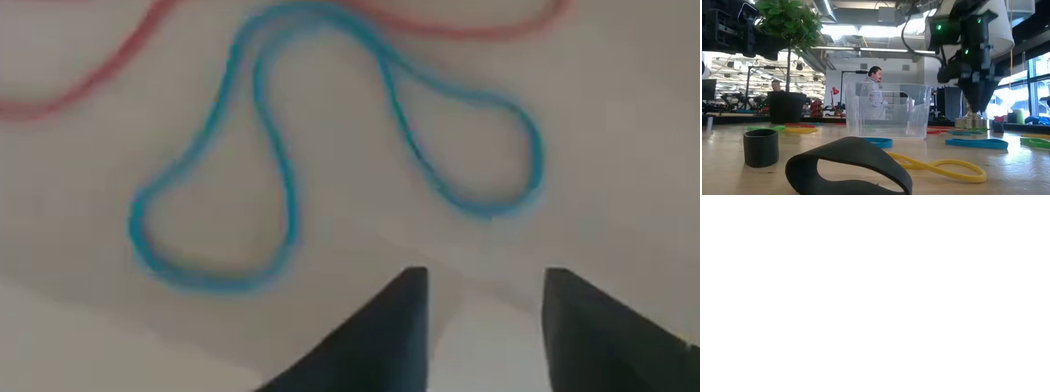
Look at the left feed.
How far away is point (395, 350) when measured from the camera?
67mm

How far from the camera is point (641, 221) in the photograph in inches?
5.90

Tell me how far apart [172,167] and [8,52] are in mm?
42

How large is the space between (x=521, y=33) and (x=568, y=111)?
0.077 feet

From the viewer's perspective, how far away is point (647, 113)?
142mm

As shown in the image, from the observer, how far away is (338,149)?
0.474 feet

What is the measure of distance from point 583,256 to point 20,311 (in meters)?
0.145

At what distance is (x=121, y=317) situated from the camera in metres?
0.157

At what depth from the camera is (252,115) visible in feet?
0.467

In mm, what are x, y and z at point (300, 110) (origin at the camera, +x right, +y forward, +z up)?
(-11, 142, 21)

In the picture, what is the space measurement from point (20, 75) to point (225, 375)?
87 millimetres

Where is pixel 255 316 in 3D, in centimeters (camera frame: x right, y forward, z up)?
(-2.4, 15.7, -3.1)

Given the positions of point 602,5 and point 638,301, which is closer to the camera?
point 602,5

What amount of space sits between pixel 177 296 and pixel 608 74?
0.404 feet

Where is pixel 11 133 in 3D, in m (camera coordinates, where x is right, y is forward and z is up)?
(-0.076, 0.144, 0.014)

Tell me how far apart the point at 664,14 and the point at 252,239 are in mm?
117

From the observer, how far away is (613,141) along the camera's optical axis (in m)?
0.144

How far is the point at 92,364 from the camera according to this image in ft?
0.526

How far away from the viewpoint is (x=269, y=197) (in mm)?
148
